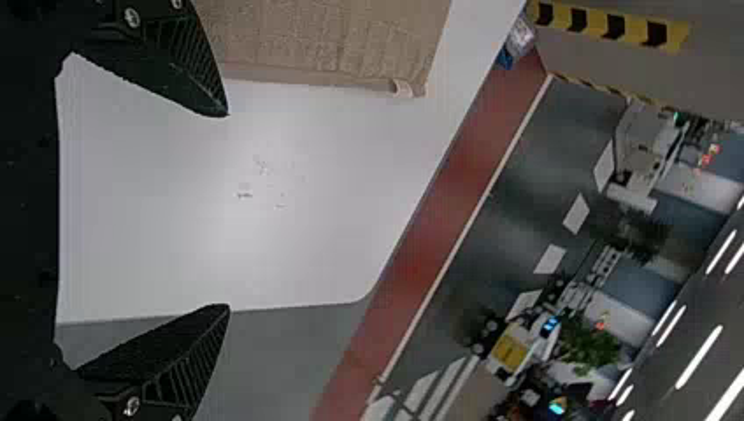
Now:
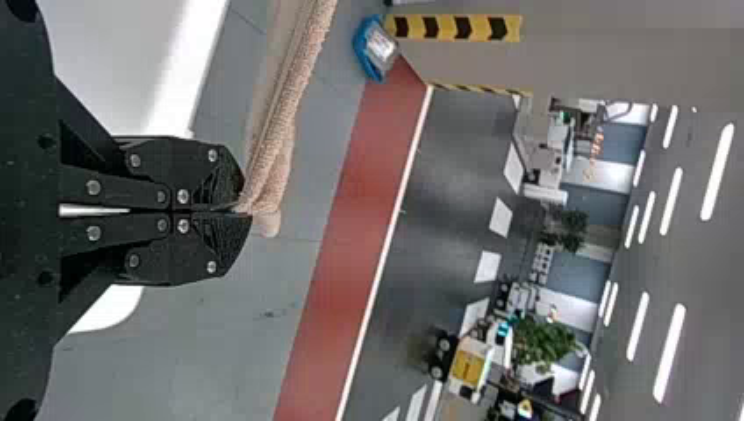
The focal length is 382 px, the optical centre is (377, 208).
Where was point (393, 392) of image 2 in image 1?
[438, 356]
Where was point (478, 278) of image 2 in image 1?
[538, 268]
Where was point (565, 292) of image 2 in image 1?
[621, 300]
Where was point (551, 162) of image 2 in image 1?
[648, 166]
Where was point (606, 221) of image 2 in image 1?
[690, 239]
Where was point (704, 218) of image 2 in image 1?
out of view
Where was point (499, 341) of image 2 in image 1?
[543, 334]
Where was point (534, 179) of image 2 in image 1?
[622, 181]
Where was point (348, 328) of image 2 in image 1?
[416, 294]
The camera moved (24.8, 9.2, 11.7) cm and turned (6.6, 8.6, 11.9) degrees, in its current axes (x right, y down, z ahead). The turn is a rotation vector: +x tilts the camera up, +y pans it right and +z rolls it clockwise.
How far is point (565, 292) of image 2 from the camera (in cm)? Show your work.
Match in image 1: (621, 300)
Lens distortion: small
Without the rotation = (621, 300) rotated by (-6.6, -8.6, -11.9) degrees = (569, 294)
Shift in x = 569 - 565 = 4 px, too small to triangulate
Depth ≈ 1247.2 cm
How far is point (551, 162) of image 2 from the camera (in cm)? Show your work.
Match in image 1: (648, 166)
Lens distortion: small
Without the rotation = (648, 166) rotated by (-6.6, -8.6, -11.9) degrees = (559, 168)
Shift in x = 559 - 551 = 8 px, too small to triangulate
Depth ≈ 798.9 cm
